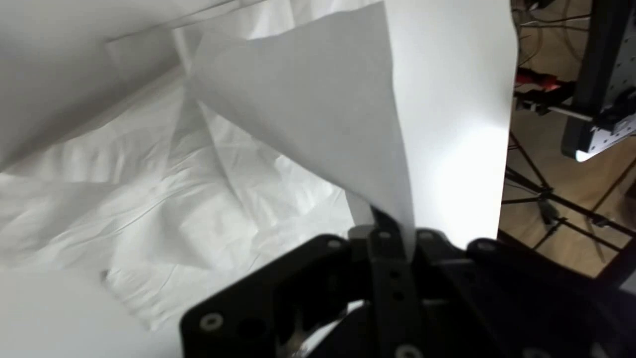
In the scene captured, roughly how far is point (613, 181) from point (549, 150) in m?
0.910

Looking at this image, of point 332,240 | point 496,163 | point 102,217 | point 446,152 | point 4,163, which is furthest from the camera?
point 496,163

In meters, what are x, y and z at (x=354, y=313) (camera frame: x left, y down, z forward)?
(-0.009, 0.034, 0.093)

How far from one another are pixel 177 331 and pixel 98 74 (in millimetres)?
263

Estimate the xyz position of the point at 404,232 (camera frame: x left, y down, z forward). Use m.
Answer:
(-0.032, 0.020, 0.136)

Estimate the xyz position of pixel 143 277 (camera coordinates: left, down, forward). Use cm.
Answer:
(17.4, 9.6, 36.1)

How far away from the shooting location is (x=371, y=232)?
0.131 m

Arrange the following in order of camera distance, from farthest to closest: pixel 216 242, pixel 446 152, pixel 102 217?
pixel 446 152
pixel 216 242
pixel 102 217

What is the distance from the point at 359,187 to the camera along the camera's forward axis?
0.146m

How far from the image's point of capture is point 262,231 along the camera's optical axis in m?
0.404

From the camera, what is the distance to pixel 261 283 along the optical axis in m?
0.101

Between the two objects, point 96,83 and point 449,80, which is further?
point 449,80

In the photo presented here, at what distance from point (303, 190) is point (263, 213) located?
51 mm

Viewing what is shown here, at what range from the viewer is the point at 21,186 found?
10.79 inches

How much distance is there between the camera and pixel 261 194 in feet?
1.249

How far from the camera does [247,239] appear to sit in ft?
1.314

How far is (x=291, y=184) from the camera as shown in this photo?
393 mm

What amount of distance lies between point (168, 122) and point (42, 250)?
5.88 inches

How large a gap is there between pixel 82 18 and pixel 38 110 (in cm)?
7.5

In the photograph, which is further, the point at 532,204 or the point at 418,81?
the point at 532,204

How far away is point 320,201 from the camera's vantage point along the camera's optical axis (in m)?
0.428

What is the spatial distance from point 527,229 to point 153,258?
2292 mm

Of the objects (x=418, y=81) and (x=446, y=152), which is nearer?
(x=418, y=81)
